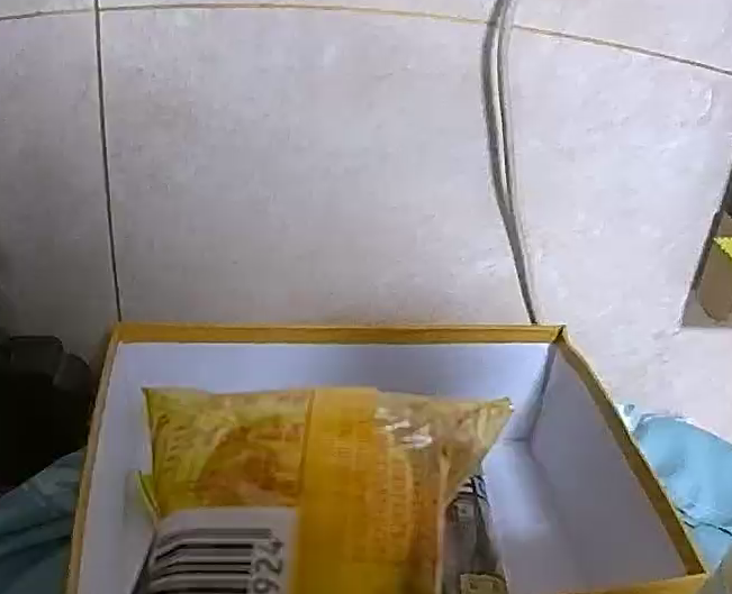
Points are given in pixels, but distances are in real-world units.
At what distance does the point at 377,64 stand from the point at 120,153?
17.6 cm

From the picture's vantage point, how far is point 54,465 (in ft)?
1.371

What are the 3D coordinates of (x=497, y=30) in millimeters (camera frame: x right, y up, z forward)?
(88, 174, 423)

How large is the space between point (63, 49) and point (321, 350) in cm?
26.4

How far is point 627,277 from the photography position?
0.538m

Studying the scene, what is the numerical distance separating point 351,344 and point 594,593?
23.9cm

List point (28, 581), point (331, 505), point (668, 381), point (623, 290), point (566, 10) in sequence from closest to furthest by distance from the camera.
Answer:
point (331, 505), point (28, 581), point (566, 10), point (623, 290), point (668, 381)

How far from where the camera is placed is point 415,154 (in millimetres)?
463

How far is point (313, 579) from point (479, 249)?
43.6 cm

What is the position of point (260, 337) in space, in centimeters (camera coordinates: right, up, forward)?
(-7.1, -2.7, 45.9)

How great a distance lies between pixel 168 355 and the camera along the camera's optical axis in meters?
0.451

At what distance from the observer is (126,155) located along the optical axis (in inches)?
17.03

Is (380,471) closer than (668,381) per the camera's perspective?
Yes

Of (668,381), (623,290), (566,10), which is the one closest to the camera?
(566,10)

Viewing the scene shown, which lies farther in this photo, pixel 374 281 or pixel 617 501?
pixel 374 281

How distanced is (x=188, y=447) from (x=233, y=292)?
0.397 m

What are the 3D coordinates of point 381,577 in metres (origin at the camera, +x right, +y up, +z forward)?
(0.003, -0.038, 0.090)

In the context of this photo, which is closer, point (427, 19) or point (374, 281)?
point (427, 19)

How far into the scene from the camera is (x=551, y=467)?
49.9 centimetres

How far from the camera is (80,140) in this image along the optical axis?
421 mm

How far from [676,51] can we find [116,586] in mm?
511

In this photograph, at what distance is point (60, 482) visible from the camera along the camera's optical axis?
1.337ft

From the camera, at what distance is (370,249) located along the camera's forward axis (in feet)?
1.624
